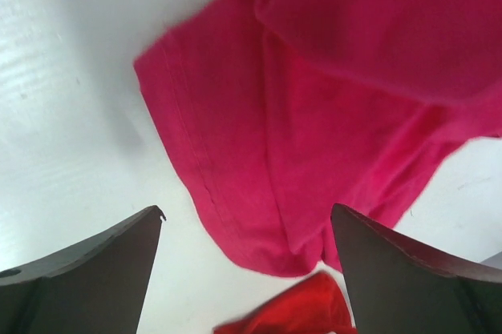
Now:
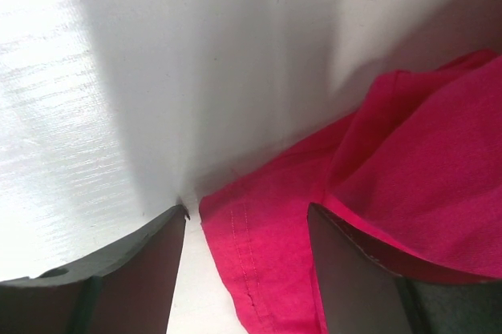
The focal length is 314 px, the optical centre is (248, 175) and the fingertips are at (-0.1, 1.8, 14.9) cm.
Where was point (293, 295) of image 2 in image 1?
[253, 191]
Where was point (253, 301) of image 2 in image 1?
[211, 196]
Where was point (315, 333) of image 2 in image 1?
[283, 242]
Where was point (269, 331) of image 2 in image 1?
[236, 239]
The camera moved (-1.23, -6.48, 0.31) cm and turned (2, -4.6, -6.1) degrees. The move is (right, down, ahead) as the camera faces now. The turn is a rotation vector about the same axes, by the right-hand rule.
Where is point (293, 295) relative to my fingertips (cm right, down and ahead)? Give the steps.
In image 1: (253, 191)
Lens distortion: small
Corrected for the turn = (253, 191) rotated by (-2, 4.6, 6.1) degrees = (276, 204)
Shift in y = 204 - 295 = -91 px
Pixels from centre = 204 - 175 = 29 px
Depth = (focal length · move down - pixels from centre · move ahead) / shift = (314 · (-6.48) - 29 · 0.31) / (-91) = (-2034.72 - 8.99) / (-91) = -2043.71 / (-91) = 22.5 cm
Right of the camera = (x - centre x) · depth / focal length = (293 - 248) · 22.5 / 314 = 3.2 cm
Down from the camera = (y - centre y) · depth / focal length = (295 - 175) · 22.5 / 314 = 8.6 cm
Offset = (right, down, depth) - fingertips = (3.2, 8.6, 22.5) - (-0.1, 1.8, 14.9) = (3.3, 6.8, 7.6) cm
Between the fingers? no
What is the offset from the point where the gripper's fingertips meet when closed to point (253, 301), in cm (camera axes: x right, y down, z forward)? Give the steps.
In image 1: (211, 196)
Lens distortion: small
Corrected for the turn = (211, 196) rotated by (-2, 4.6, 6.1) degrees = (234, 204)
Shift in y = 204 - 301 = -97 px
Pixels from centre = 204 - 175 = 29 px
Depth = (focal length · move down - pixels from centre · move ahead) / shift = (314 · (-6.48) - 29 · 0.31) / (-97) = (-2034.72 - 8.99) / (-97) = -2043.71 / (-97) = 21.1 cm
Right of the camera = (x - centre x) · depth / focal length = (253 - 248) · 21.1 / 314 = 0.3 cm
Down from the camera = (y - centre y) · depth / focal length = (301 - 175) · 21.1 / 314 = 8.5 cm
Offset = (right, down, depth) - fingertips = (0.3, 8.5, 21.1) - (-0.1, 1.8, 14.9) = (0.4, 6.7, 6.2) cm
Between the fingers? no
